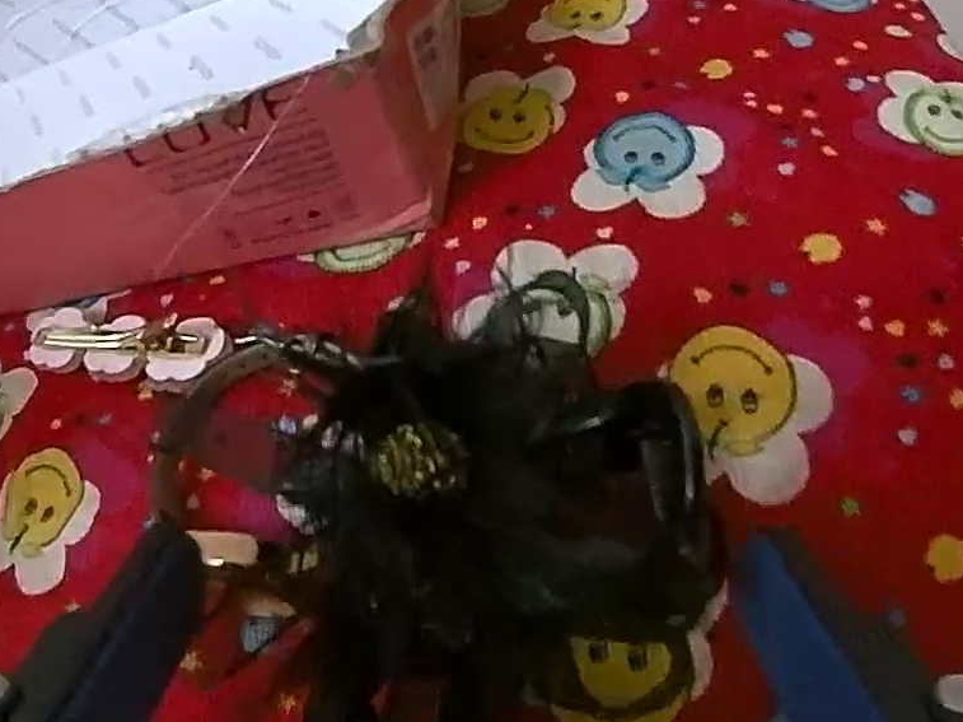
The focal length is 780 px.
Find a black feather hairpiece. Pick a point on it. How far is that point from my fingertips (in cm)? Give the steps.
Where the fingertips would meet: at (472, 539), depth: about 12.9 cm
Black feather hairpiece: at (486, 507), depth: about 10.8 cm
Forward = object depth - fingertip depth = 10.8 - 12.9 = -2.1 cm
Right of the fingertips: about 0.2 cm
Down from the fingertips: about -1.1 cm
Total distance = sqrt(forward^2 + right^2 + down^2) = sqrt((-2.1)^2 + 0.2^2 + (-1.1)^2) = 2.4 cm
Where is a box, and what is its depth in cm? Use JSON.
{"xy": [182, 52], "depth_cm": 27.6}
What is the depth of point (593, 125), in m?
0.203
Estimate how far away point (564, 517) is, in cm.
10.9
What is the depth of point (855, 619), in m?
0.079
